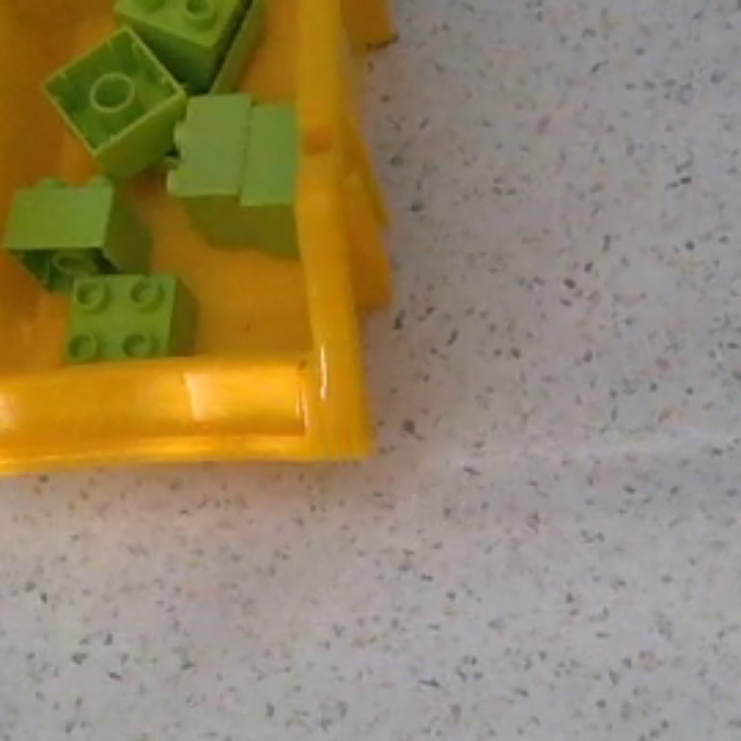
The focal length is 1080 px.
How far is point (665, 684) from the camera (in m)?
0.256
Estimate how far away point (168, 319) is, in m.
0.296
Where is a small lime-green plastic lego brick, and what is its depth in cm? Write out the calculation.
Position in the image: (122, 316)
Edges: (69, 321), (195, 312)
Span in pixels = sqrt((195 - 69)**2 + (321 - 312)**2) = 126 px
Physical span ~ 3.5 cm
Distance from the camera = focal length * physical span / span in pixels = 1080 * 3.5 / 126 = 30.0 cm
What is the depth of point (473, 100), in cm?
32.1
